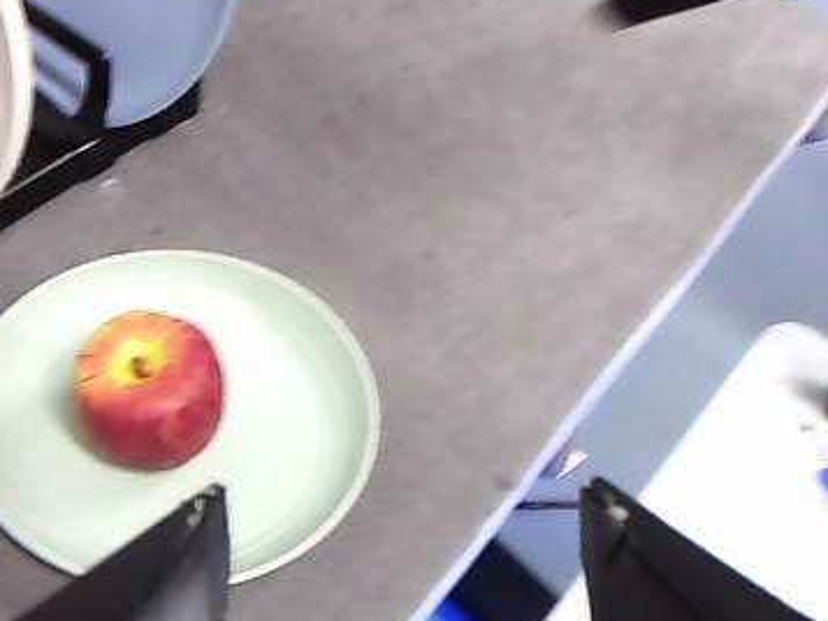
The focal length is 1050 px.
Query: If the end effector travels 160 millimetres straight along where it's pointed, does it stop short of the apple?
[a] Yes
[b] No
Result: [a]
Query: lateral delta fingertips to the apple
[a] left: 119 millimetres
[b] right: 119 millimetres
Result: [a]
